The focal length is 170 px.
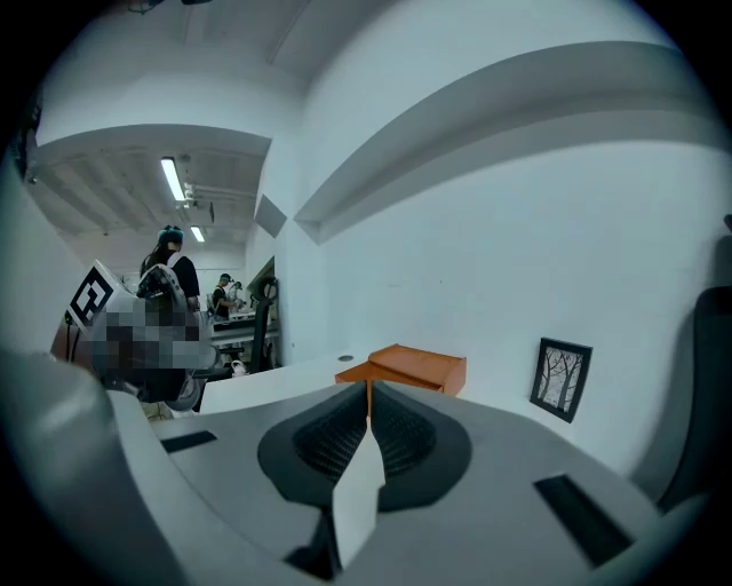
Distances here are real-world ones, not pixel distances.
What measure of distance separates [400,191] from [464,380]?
87.3 cm

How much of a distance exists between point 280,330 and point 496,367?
162.5 cm

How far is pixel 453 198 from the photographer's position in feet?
1.905

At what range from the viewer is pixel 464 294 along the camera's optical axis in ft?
1.915

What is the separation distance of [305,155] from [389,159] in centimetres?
80.8

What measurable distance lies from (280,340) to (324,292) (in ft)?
2.342

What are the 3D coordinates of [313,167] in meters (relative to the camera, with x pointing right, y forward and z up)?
(-0.340, 0.958, 0.827)

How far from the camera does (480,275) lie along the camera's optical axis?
53.7 cm

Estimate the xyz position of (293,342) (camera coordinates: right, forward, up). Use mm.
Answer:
(-558, 1245, -374)

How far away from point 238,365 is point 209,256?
20.549 ft

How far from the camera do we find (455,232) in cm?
59.2

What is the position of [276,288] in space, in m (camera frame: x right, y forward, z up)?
(-0.863, 1.553, 0.050)

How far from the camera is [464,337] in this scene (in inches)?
23.06

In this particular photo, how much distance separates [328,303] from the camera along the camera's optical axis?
1286mm

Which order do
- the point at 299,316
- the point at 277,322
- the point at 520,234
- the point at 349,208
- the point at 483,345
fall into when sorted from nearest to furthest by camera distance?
the point at 520,234
the point at 483,345
the point at 349,208
the point at 299,316
the point at 277,322

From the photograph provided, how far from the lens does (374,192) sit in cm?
88.0

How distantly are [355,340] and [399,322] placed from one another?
1.255 feet

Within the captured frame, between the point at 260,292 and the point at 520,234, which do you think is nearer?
the point at 520,234

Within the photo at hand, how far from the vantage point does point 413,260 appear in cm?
73.5

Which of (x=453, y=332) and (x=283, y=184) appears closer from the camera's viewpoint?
(x=453, y=332)

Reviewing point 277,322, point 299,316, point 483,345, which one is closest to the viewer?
point 483,345

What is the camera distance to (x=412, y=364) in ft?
2.003

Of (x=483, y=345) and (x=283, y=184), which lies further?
(x=283, y=184)
